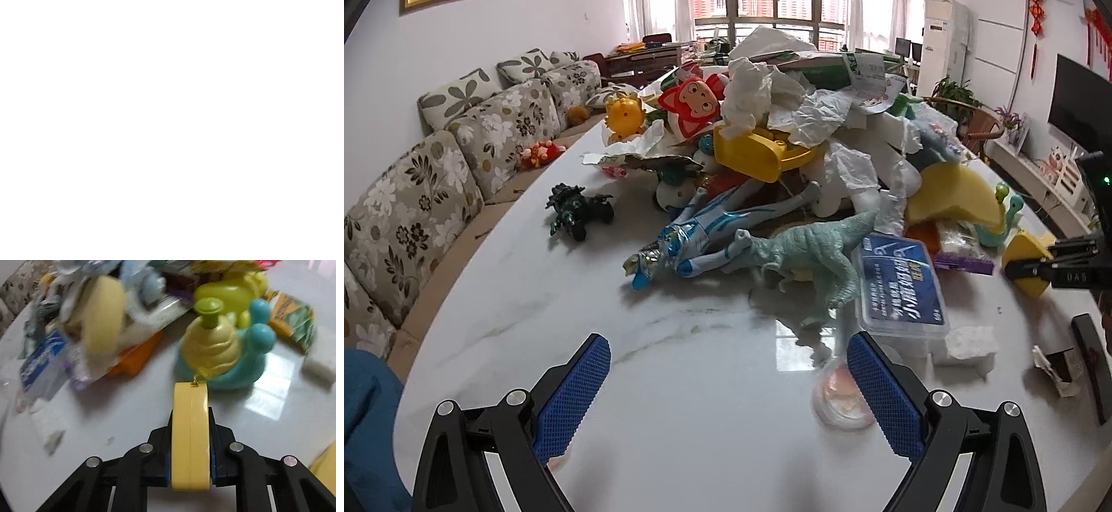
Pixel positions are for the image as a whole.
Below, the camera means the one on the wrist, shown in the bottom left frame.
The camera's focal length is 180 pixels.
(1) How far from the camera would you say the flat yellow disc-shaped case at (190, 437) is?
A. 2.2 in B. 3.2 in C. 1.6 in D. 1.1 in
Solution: B
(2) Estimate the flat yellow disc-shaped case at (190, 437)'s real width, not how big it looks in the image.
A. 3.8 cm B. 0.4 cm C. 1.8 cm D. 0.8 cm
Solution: C
